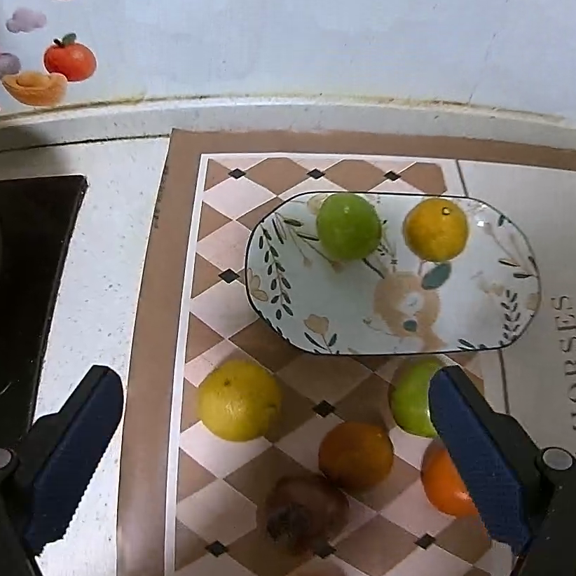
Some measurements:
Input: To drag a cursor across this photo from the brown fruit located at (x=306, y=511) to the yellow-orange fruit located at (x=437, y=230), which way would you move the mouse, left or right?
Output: Right
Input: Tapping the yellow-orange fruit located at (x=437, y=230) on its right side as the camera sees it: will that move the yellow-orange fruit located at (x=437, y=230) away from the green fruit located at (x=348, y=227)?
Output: No
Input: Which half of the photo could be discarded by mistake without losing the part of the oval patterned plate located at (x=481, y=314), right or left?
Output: Left
